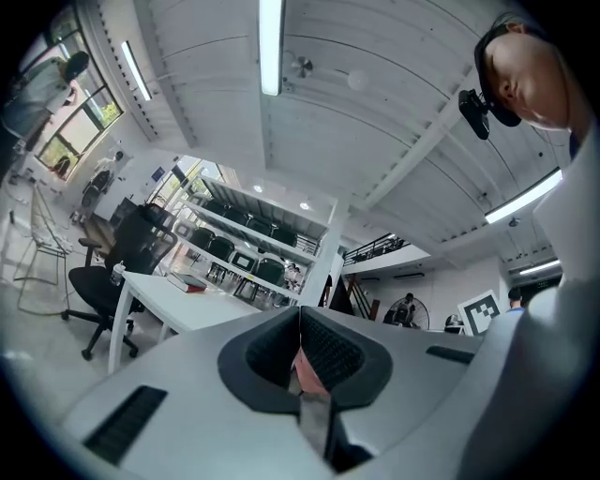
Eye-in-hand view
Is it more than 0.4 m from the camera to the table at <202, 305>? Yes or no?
Yes
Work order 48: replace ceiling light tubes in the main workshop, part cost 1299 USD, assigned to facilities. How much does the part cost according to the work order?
1299 USD
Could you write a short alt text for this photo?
Wide-angle gripper view of a workspace with people, chairs and long ceiling lights.
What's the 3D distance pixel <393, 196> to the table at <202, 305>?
2.94 m
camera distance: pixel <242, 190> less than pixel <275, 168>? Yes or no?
Yes
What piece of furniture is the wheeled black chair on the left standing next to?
A white table
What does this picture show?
A fisheye view from a gripper looks across a bright, white-ceilinged indoor space with a white table, black chairs and a person leaning in at the upper right.
